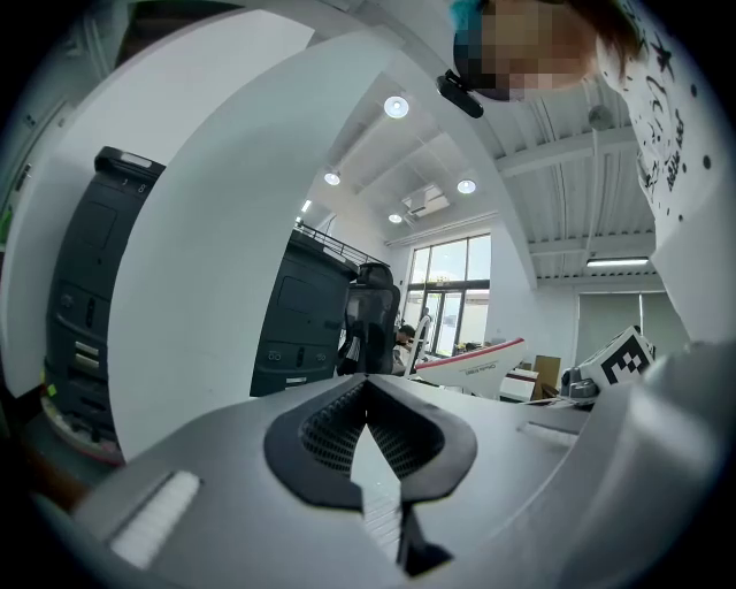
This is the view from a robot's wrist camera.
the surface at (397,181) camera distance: 5.28 meters
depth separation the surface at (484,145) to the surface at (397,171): 3.81 meters
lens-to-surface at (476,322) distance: 4.65 meters
